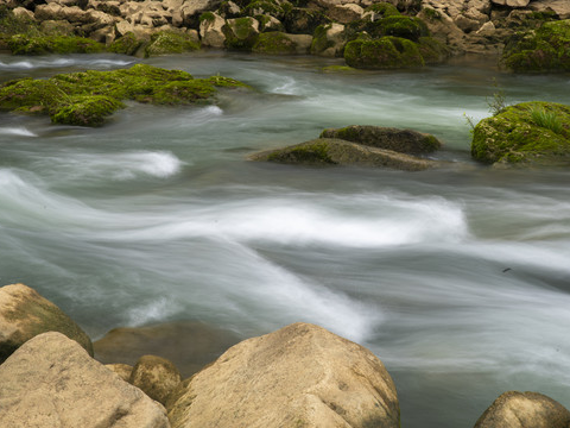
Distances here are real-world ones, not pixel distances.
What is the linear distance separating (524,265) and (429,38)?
52.8ft

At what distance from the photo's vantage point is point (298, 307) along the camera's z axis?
479 cm

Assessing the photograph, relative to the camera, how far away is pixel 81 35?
2538cm

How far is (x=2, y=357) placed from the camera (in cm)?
350

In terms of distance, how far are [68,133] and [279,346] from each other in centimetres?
779

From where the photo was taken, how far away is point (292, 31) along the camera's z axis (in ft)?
77.4

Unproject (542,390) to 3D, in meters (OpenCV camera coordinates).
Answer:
(1.47, 1.01, 3.61)

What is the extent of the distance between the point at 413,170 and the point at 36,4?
1054 inches

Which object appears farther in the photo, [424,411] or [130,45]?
[130,45]

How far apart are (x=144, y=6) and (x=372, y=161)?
22.6 metres

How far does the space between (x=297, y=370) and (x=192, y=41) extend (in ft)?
70.3

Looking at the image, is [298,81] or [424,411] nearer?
[424,411]

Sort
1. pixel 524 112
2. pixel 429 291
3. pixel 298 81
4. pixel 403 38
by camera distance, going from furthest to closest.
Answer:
1. pixel 403 38
2. pixel 298 81
3. pixel 524 112
4. pixel 429 291

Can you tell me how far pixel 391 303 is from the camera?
4855 mm

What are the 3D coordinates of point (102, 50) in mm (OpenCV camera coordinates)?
(-6270, -5623, 22164)

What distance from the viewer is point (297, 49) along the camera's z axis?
21247 millimetres

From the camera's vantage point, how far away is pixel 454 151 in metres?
8.84

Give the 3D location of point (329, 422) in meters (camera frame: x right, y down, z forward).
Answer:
(0.17, 0.81, 2.49)

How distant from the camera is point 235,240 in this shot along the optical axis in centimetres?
606

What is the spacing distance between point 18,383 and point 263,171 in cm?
547

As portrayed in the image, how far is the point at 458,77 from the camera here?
53.0 ft

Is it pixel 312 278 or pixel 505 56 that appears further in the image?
pixel 505 56

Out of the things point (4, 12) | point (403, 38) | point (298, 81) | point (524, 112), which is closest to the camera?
point (524, 112)
